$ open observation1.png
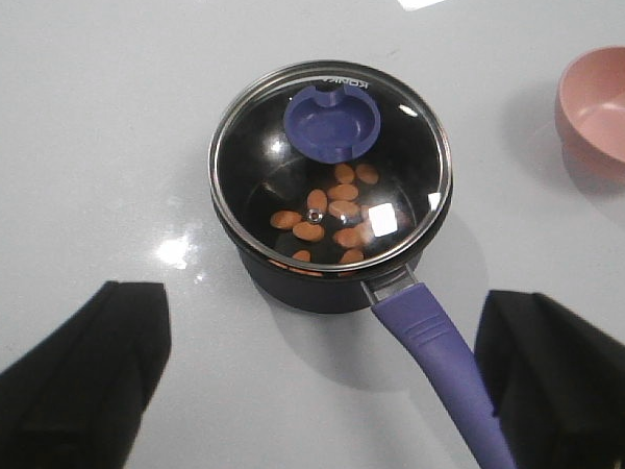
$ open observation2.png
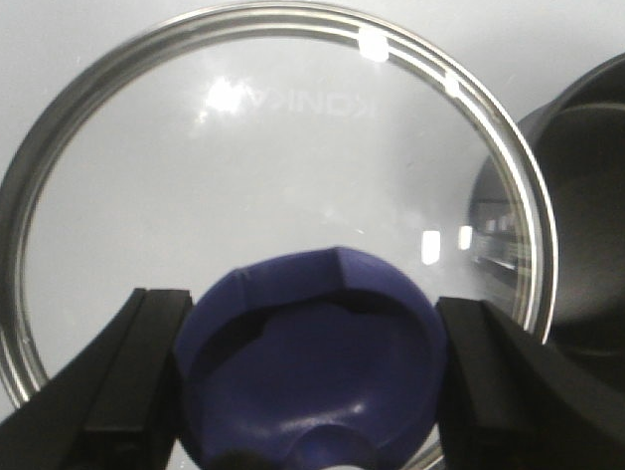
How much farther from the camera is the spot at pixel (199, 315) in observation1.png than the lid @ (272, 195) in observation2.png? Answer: 4.2 inches.
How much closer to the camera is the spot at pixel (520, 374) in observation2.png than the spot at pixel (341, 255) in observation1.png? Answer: 9.6 inches.
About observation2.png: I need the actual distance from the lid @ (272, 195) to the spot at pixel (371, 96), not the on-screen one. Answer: 3.4 inches.
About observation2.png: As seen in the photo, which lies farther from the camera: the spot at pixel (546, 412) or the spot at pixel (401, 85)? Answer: The spot at pixel (401, 85).
